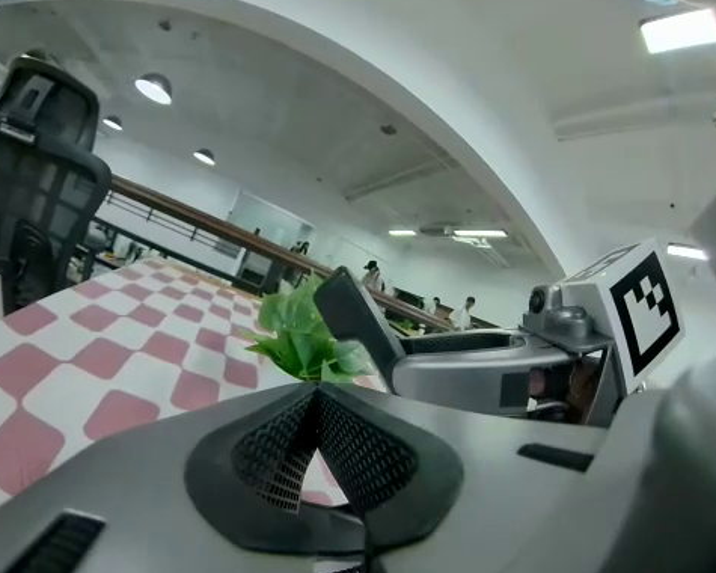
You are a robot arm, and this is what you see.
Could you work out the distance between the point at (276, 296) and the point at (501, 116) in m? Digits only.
2.4

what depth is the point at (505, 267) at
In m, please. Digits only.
4.7

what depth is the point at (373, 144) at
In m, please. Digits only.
3.3

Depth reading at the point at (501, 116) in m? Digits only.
1.6

